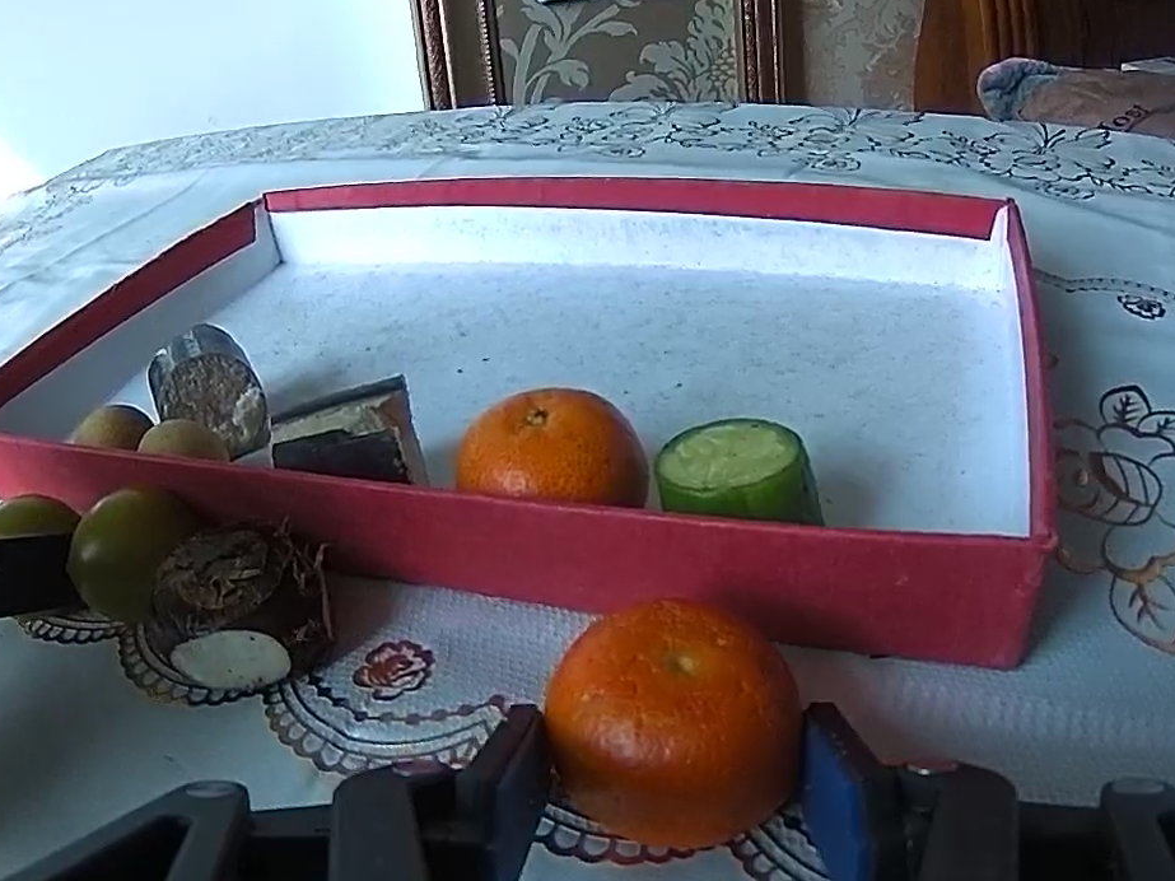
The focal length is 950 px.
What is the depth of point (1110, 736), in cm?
16.3
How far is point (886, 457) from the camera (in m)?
0.241
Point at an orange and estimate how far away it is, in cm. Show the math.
Location: (674, 703)
Edges: (546, 724), (800, 724)
Span in the image = 800 − 546 = 254 px
Real span ≈ 3.6 cm
Depth = focal length × real span / span in the image = 950 × 3.6 / 254 = 13.5 cm
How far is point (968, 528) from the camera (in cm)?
21.5
